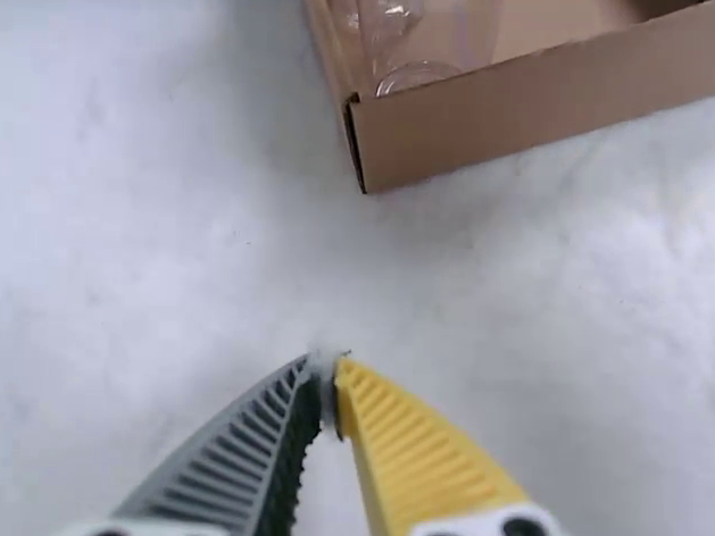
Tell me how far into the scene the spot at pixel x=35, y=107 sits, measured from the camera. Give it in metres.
Roughly 0.218 m from the viewpoint.
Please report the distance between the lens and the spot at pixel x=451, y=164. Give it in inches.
Around 7.1 in.
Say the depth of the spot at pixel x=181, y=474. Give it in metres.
The camera is 0.086 m from the spot at pixel x=181, y=474.
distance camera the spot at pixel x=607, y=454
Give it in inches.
It's about 5.8 in away.
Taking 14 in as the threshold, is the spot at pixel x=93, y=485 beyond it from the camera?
no
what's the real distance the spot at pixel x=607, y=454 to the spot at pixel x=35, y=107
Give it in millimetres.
Looks like 251 mm.
